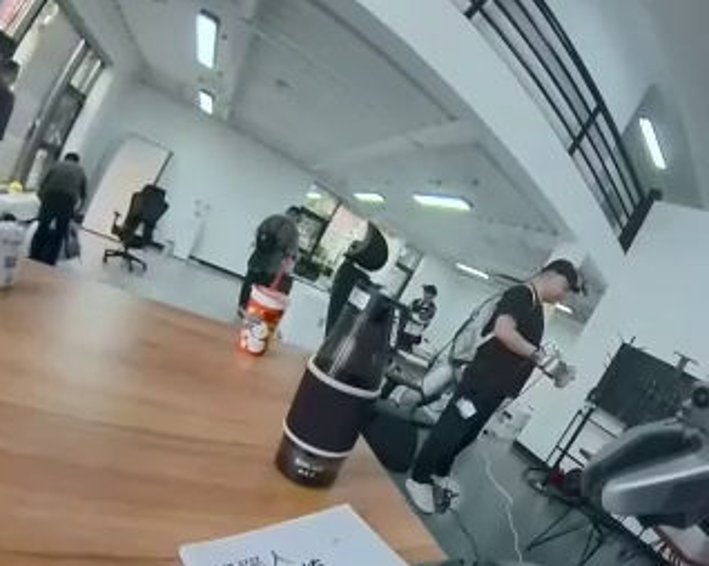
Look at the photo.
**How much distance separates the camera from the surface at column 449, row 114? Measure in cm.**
304.3 centimetres

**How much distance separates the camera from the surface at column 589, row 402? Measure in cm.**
258.9 centimetres

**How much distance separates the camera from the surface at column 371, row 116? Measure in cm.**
393.8 centimetres

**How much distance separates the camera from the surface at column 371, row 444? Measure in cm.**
117.7 centimetres

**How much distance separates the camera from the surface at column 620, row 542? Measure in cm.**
166.4 centimetres

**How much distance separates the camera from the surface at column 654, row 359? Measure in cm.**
220.9 centimetres

